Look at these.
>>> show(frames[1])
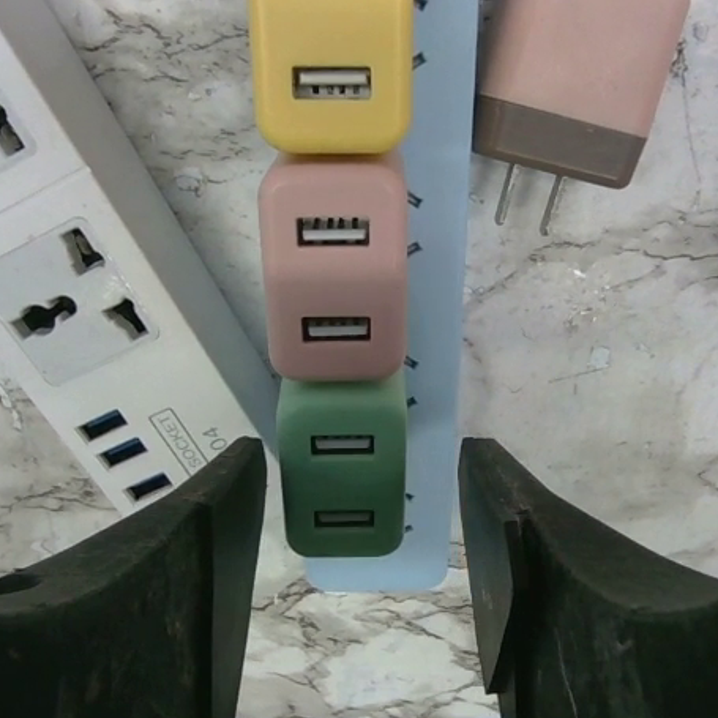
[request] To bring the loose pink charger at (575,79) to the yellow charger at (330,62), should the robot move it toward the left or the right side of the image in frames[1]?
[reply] left
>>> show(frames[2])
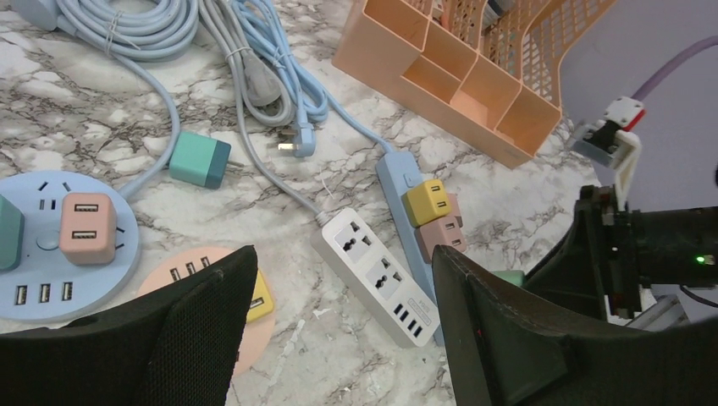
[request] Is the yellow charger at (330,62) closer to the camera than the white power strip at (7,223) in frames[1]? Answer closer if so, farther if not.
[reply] closer
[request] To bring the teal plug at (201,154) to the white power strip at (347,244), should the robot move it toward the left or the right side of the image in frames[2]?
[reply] right
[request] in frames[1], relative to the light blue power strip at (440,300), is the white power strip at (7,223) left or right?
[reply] left
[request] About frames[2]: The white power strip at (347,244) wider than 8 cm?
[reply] no
